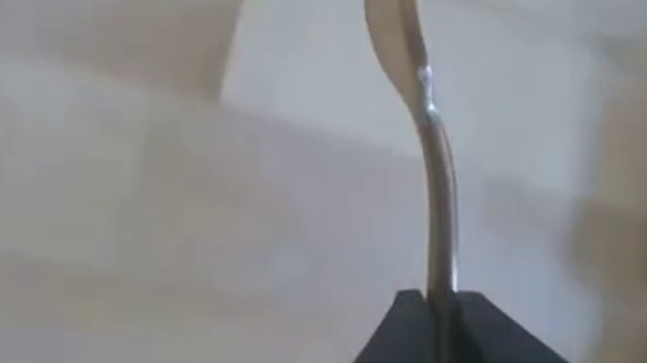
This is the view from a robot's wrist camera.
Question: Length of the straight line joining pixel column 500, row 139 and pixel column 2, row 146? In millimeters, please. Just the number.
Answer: 143

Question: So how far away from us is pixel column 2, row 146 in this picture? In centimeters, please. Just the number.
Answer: 15.8

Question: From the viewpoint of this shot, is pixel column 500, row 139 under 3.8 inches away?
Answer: No.

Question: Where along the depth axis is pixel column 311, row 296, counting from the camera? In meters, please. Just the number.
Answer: 0.189

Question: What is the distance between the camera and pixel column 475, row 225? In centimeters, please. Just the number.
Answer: 20.2

